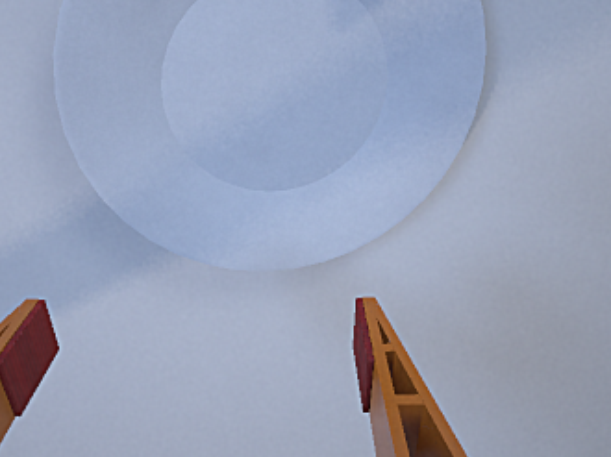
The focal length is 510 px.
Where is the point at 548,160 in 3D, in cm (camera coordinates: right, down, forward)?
(14.1, -4.0, 30.1)

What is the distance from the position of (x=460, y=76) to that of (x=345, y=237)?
9.8 cm

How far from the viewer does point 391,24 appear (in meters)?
0.230

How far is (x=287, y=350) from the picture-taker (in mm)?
350

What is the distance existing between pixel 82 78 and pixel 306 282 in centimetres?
17.1

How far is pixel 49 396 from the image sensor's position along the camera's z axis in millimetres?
329

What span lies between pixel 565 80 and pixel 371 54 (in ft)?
0.366

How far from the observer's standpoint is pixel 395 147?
263 millimetres

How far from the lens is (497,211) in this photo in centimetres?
31.6

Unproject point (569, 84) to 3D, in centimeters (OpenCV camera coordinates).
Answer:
(13.9, -7.6, 27.4)

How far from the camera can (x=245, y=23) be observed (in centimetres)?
21.9

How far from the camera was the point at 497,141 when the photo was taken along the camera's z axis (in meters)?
0.286

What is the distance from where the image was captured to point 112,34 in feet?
0.663
